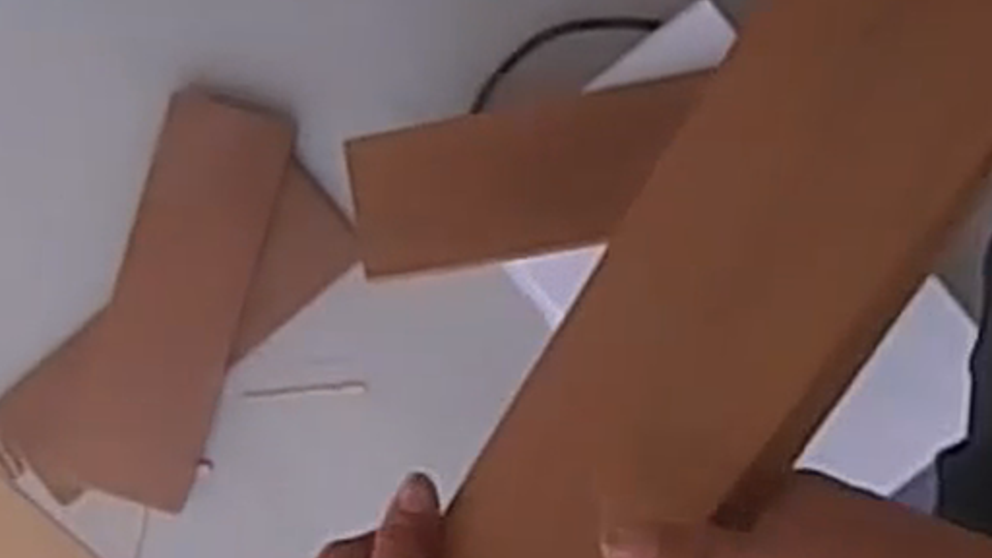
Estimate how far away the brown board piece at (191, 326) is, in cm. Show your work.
Edge pixels: (234, 96), (113, 497)
Physical size ≈ 40.7 cm
Size in pixels = sqrt((234 - 113)^2 + (497 - 96)^2) = 419 px
Focal length ≈ 1540 px
Depth = focal length * physical size / size in pixels = 1540 * 40.7 / 419 = 149.6 cm
